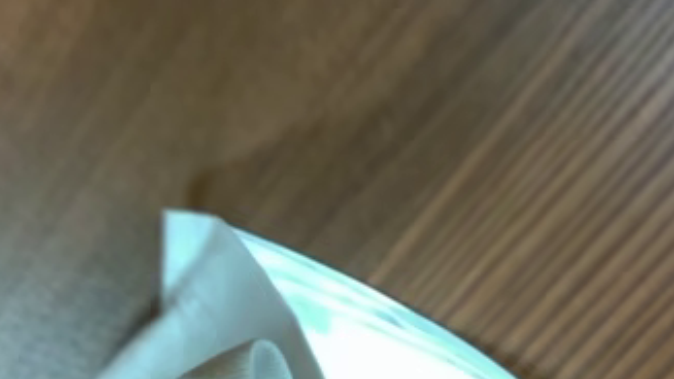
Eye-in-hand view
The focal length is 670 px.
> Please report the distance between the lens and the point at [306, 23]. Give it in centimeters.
20.4 cm
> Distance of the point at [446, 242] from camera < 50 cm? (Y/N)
Y
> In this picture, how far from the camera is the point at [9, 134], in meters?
0.207 m
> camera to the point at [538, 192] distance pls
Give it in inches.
8.7 in
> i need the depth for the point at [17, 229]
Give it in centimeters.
21.4 cm
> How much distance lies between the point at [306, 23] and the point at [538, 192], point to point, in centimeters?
9.1 cm
